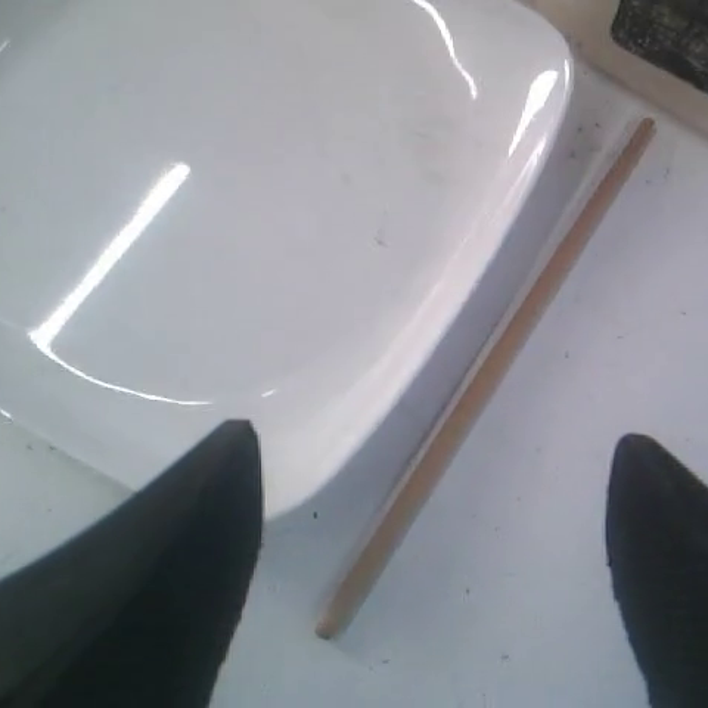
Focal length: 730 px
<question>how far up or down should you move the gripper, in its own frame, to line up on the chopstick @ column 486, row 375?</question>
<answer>down 3.9 cm</answer>
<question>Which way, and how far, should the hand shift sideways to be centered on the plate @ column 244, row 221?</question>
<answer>left 7.7 cm</answer>
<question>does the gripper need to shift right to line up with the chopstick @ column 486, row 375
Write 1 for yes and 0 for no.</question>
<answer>1</answer>
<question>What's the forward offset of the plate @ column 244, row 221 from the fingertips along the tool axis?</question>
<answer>18.0 cm</answer>
